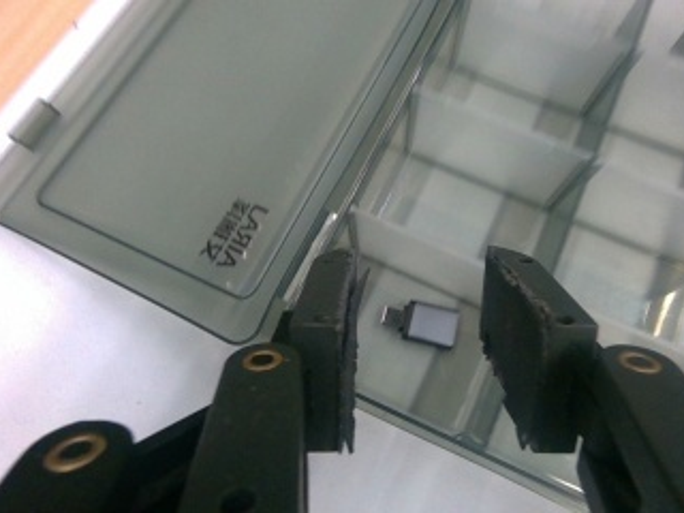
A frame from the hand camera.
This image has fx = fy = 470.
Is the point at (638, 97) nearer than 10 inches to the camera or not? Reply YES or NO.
YES.
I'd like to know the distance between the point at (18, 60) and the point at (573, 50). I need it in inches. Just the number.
10.3
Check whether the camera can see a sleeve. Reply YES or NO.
NO.
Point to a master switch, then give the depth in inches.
Not visible.
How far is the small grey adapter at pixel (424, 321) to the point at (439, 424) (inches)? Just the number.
1.4
